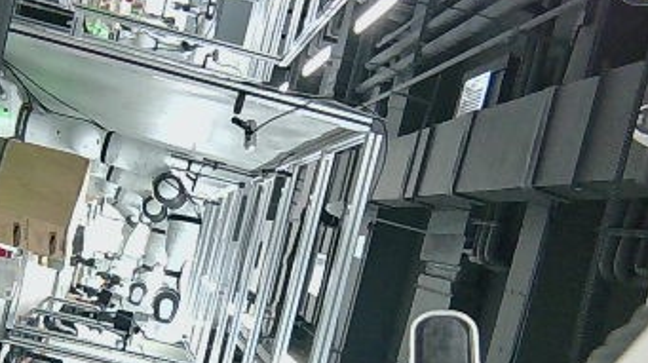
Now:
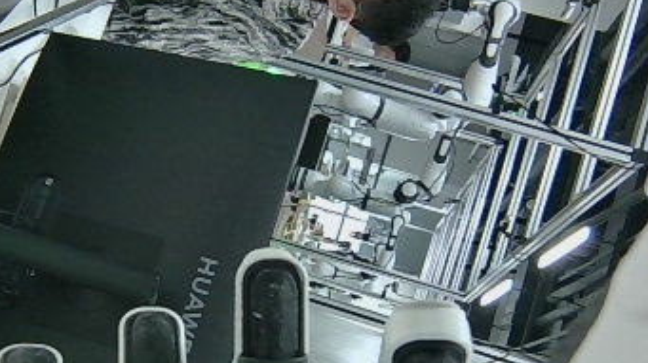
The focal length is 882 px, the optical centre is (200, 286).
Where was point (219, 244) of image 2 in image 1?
out of view
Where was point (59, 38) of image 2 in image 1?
out of view
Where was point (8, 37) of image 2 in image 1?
out of view
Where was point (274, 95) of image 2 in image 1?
out of view
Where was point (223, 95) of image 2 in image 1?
out of view
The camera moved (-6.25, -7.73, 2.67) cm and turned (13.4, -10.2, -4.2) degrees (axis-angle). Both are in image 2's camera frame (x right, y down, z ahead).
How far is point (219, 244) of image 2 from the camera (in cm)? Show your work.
Match in image 1: out of view, so can't triangulate
Estimated depth: about 86.9 cm
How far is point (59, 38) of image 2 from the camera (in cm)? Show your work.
Match in image 1: out of view, so can't triangulate
Estimated depth: about 99.0 cm
